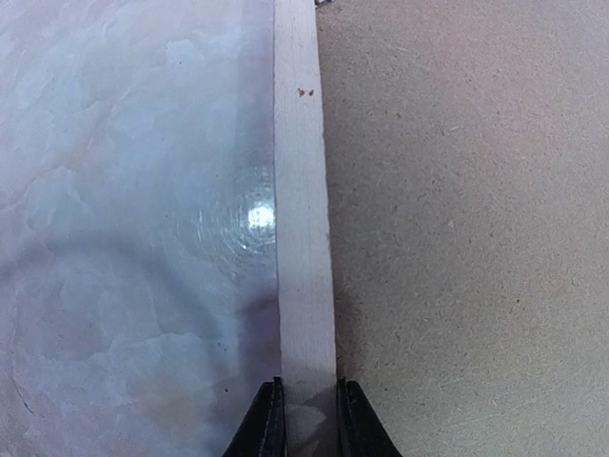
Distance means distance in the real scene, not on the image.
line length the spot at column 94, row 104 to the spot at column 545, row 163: 19.3 cm
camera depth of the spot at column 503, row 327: 10.8 cm
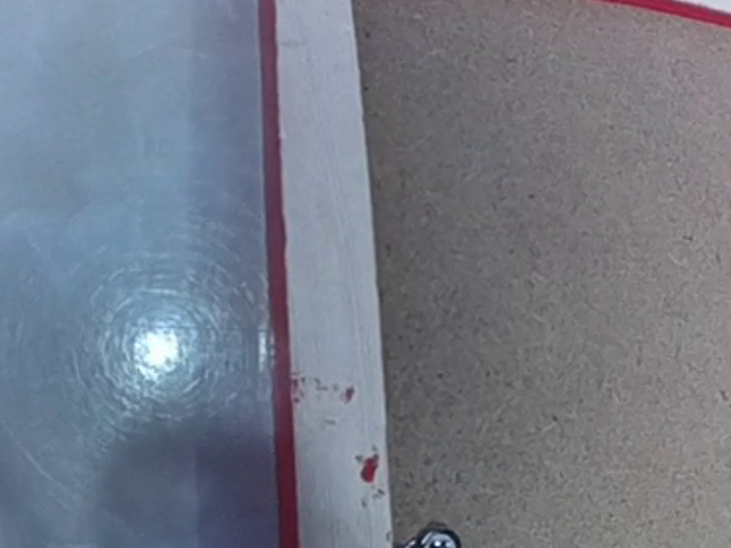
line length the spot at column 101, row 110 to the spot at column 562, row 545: 12.8 cm
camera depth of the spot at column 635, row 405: 14.2 cm
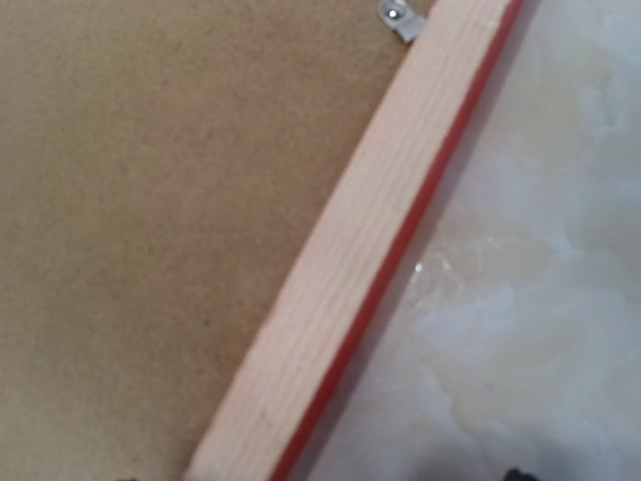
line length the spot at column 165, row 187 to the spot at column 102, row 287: 3.1 cm
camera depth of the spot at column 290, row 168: 12.5 cm
